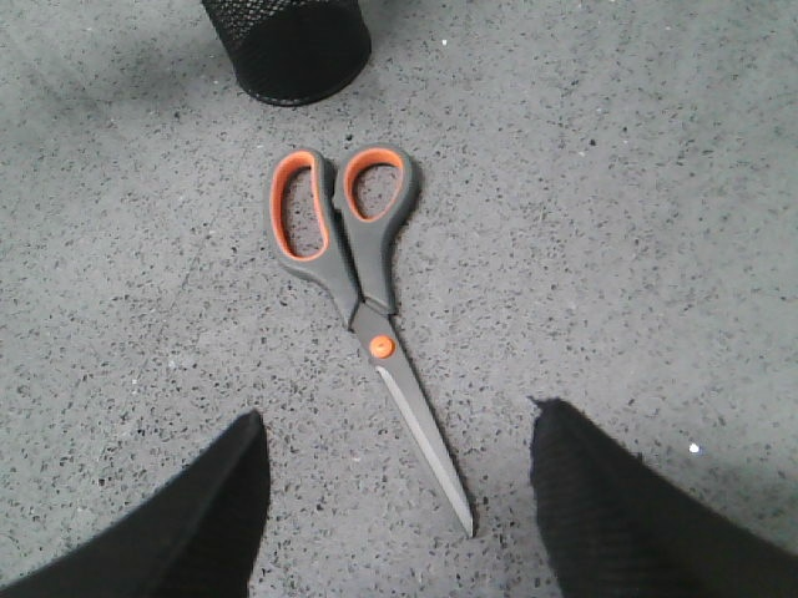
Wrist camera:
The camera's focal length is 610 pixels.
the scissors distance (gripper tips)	15.7 centimetres
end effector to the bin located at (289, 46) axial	25.9 centimetres
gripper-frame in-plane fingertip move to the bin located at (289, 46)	Left 5.8 centimetres, up 7.6 centimetres
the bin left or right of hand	Left
